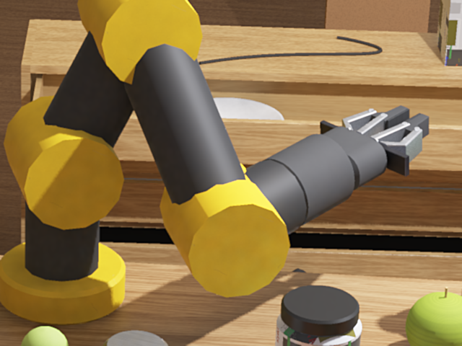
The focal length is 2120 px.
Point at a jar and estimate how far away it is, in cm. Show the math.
Location: (318, 318)
Edges: (279, 315), (359, 315)
Apparent span = 359 - 279 = 80 px
Real span ≈ 6.5 cm
Depth = focal length · real span / apparent span = 2120 · 6.5 / 80 = 172.2 cm
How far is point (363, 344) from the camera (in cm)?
195.4
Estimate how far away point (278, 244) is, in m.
1.846
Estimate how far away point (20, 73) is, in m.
4.218
